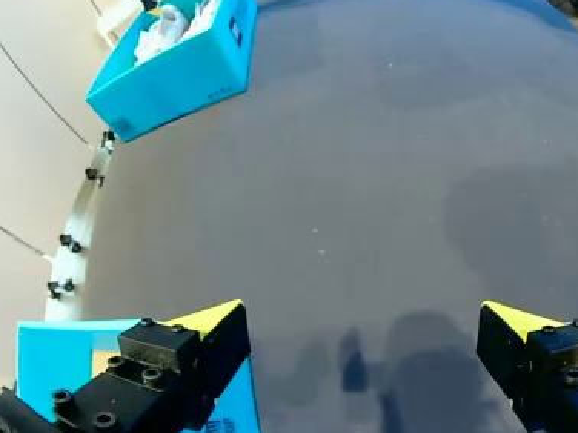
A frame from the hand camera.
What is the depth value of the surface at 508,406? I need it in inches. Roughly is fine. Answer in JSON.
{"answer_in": 8}
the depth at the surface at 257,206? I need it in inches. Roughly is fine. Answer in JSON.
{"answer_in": 16}
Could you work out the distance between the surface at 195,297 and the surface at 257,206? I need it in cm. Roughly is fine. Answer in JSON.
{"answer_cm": 14}
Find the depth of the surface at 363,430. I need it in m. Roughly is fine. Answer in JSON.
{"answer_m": 0.26}
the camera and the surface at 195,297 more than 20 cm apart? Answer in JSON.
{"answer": true}
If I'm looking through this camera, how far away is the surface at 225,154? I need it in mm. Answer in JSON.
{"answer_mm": 482}
